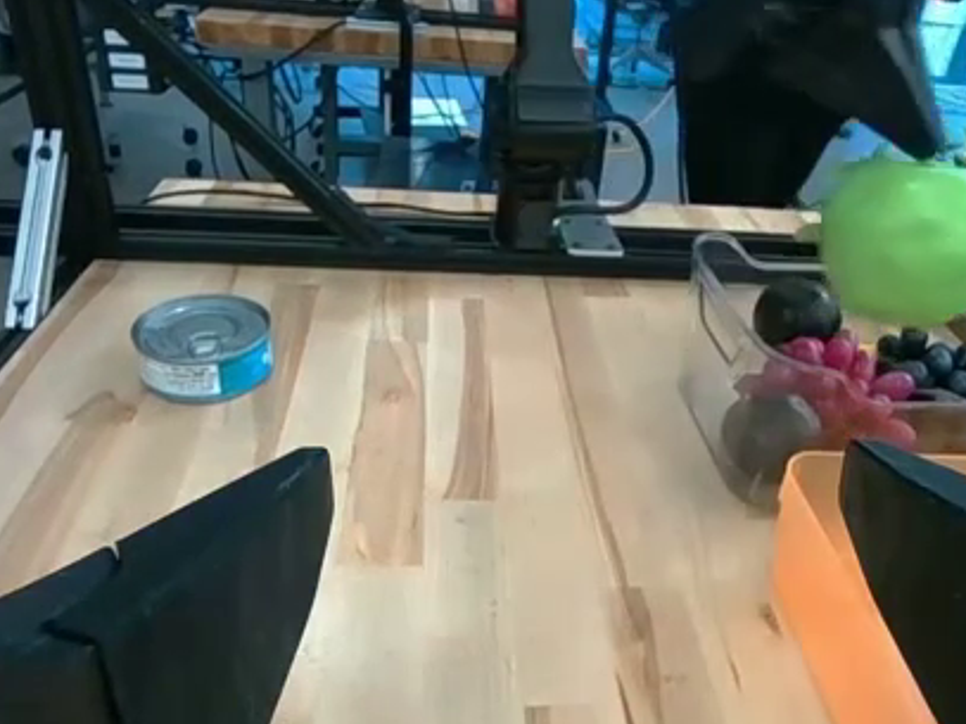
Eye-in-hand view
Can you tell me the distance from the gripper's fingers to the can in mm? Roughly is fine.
445
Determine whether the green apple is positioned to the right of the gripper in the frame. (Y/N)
Y
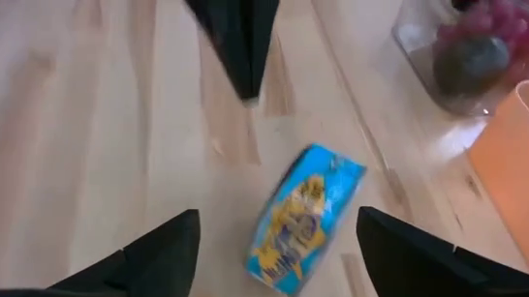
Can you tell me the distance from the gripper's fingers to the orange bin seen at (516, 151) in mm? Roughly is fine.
212
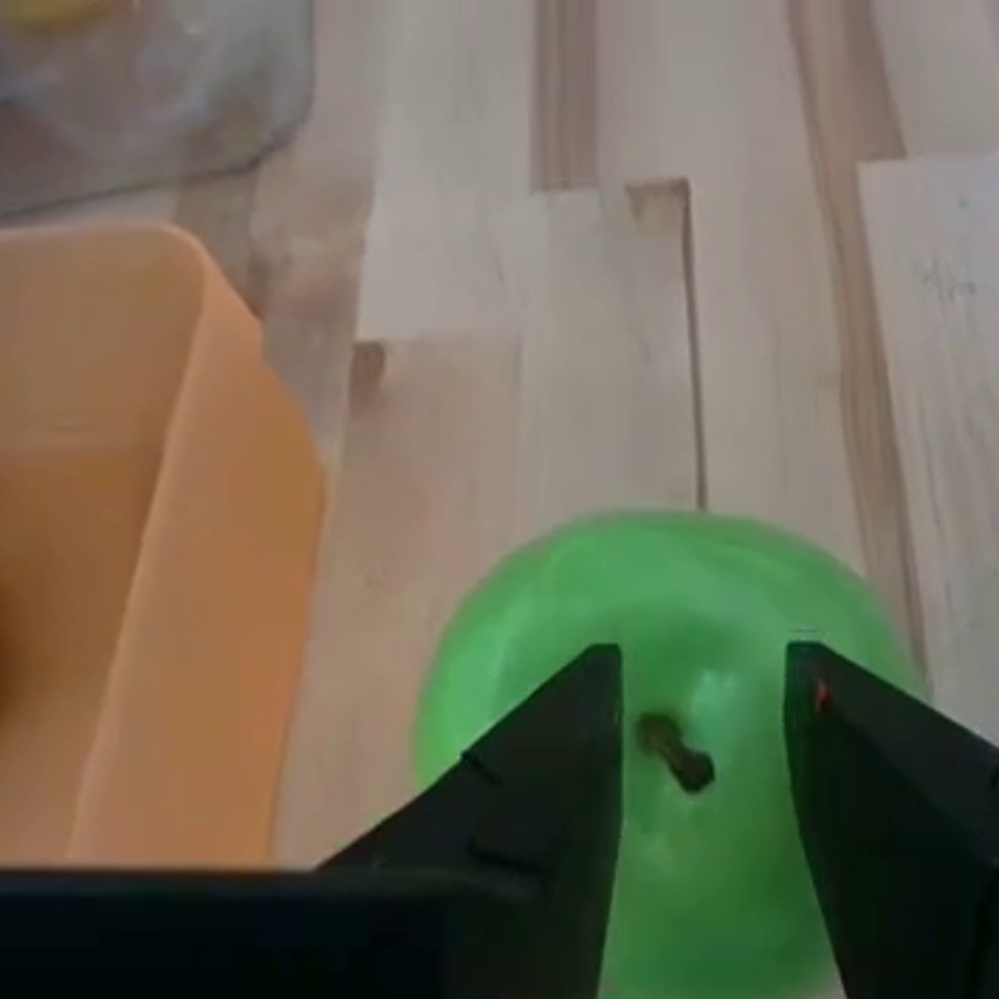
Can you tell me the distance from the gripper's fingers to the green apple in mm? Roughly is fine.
16
